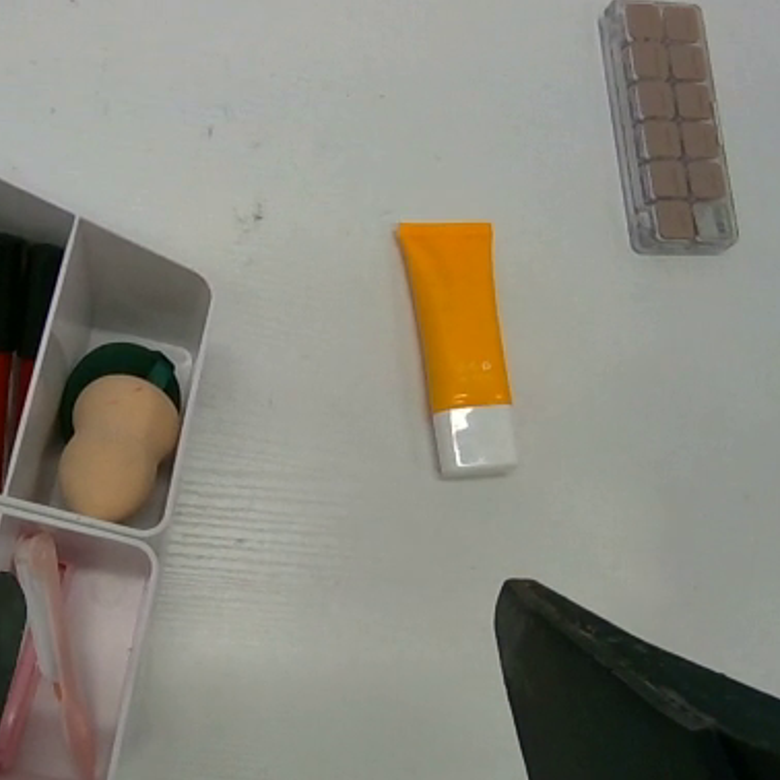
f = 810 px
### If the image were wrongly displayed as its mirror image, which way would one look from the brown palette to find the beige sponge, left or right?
right

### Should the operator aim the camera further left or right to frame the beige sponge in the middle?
left

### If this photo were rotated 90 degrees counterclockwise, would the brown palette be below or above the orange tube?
above

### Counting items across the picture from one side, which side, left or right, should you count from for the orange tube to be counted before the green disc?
right

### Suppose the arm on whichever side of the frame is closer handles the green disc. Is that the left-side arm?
yes

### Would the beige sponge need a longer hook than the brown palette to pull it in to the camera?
no

